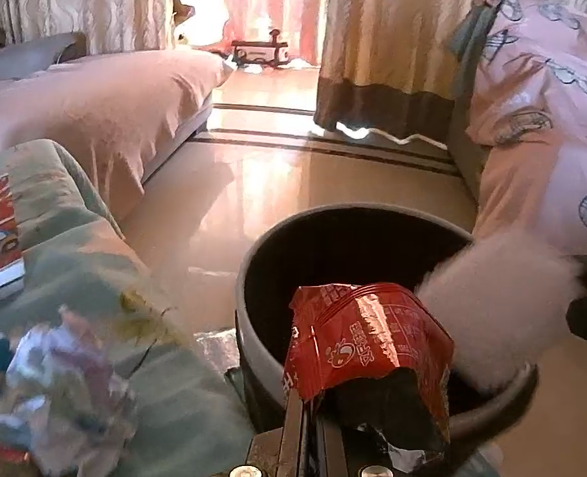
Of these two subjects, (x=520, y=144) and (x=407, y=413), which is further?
(x=520, y=144)

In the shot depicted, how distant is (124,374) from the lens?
21.1 centimetres

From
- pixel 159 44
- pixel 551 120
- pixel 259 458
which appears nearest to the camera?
pixel 259 458

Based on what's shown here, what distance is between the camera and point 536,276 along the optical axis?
15.1cm

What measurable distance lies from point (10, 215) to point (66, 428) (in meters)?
0.250

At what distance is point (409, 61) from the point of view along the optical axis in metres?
1.661

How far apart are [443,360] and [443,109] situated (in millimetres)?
1887

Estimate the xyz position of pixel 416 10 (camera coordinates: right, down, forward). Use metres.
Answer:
(0.527, -1.039, 1.521)

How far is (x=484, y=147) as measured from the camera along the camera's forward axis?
1204mm

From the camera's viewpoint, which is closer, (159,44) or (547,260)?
(547,260)

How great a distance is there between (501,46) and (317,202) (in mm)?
888

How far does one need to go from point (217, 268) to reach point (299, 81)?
6.705 feet

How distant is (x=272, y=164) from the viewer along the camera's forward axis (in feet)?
5.053

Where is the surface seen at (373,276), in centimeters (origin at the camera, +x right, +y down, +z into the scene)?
(6.9, 3.2, 33.9)

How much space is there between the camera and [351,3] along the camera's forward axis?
1.495 meters

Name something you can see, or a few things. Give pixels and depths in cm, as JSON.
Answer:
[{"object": "round dark trash bin", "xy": [325, 241], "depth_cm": 32.4}, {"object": "red snack wrapper", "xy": [366, 347], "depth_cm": 9.7}, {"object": "pink sofa", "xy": [79, 105], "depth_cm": 99.6}, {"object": "light green cloth", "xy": [79, 209], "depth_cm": 35.9}]

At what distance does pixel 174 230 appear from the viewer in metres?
1.145

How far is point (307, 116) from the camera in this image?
6.750ft
